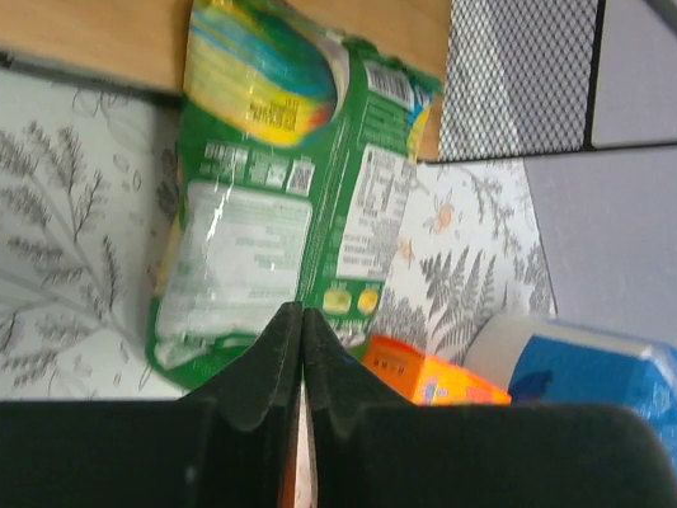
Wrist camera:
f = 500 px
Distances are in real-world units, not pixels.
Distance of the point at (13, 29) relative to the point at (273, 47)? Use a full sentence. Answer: Measured in 3D, the distance from the point at (273, 47) to the point at (13, 29) is 8.2 cm.
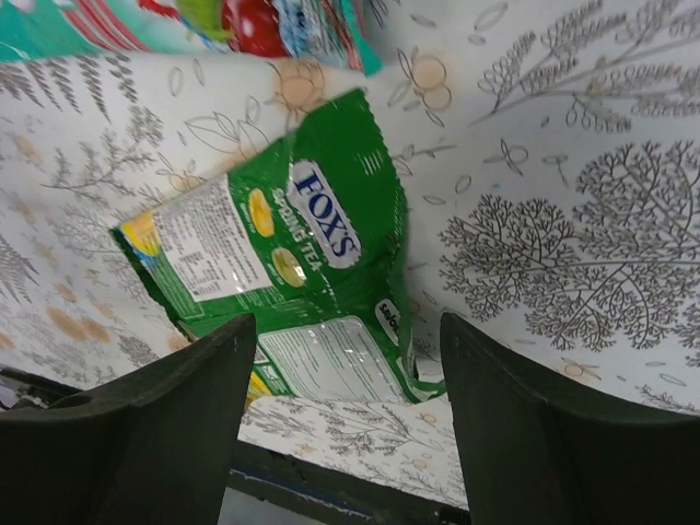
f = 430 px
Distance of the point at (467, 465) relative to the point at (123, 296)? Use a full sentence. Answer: Measured in 3D, the distance from the point at (123, 296) to the point at (467, 465) is 26.3 cm.
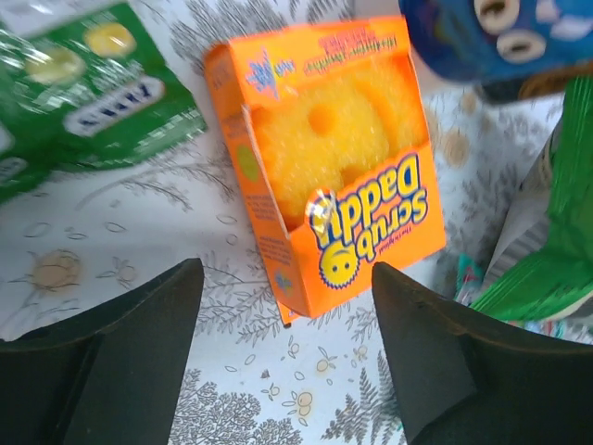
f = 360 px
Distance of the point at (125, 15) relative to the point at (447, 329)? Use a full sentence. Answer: Measured in 3D, the distance from the point at (447, 329) to the point at (125, 15) is 16.3 cm.
